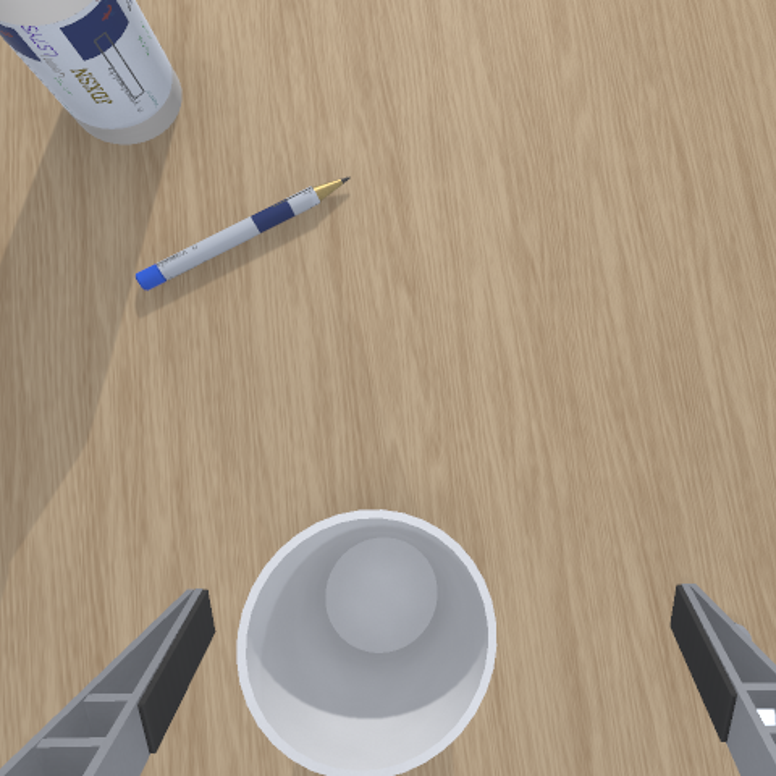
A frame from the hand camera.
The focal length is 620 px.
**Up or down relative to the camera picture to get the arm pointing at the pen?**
up

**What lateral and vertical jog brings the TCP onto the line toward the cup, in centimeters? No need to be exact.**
left: 4 and down: 14

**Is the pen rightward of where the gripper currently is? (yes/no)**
no

